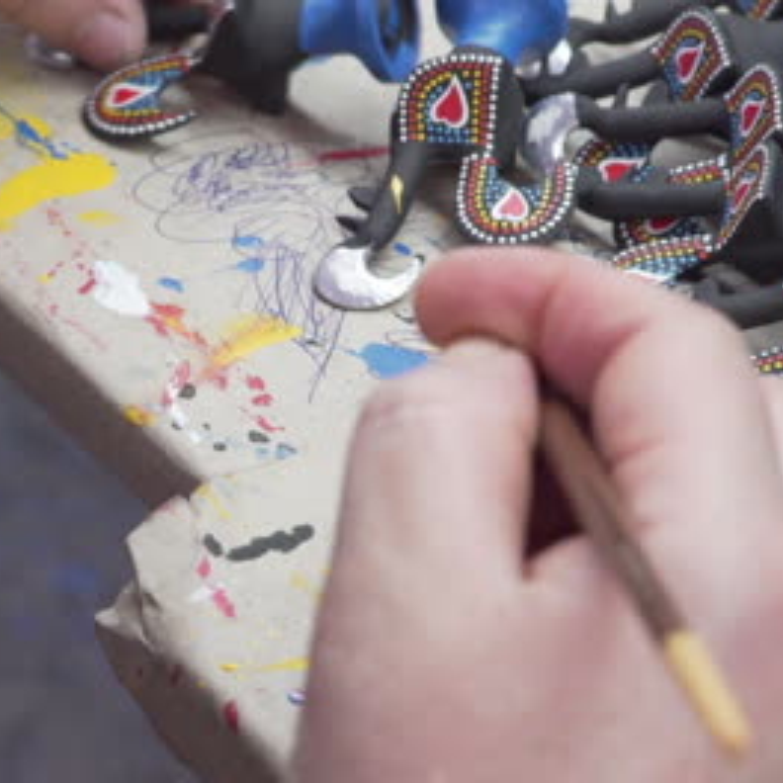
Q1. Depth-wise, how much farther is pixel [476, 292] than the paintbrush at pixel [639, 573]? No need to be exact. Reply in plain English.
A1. 6 cm, approximately.

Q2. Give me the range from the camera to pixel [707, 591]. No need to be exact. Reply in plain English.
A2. I'd estimate 38 cm.

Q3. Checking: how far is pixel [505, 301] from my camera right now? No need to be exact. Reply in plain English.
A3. I'd say 44 cm.

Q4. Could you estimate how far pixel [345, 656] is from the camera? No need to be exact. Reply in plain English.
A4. Looks like 40 cm.

